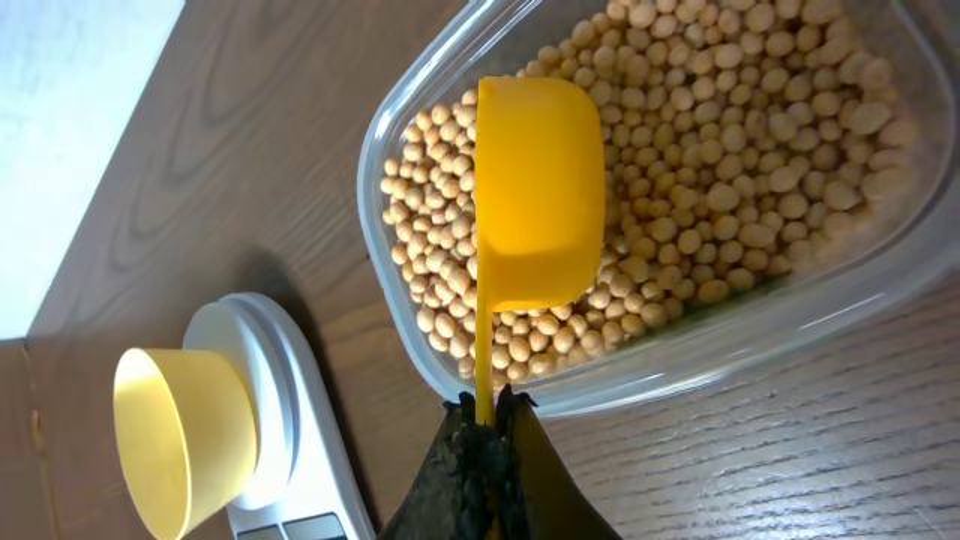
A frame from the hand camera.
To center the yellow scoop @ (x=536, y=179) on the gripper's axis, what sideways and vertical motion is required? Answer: right 0.013m and up 0.045m
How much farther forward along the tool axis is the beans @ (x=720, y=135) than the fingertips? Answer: approx. 0.064m
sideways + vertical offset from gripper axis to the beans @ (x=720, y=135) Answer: right 0.067m and up 0.049m
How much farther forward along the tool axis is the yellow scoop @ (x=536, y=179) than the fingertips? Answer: approx. 0.031m
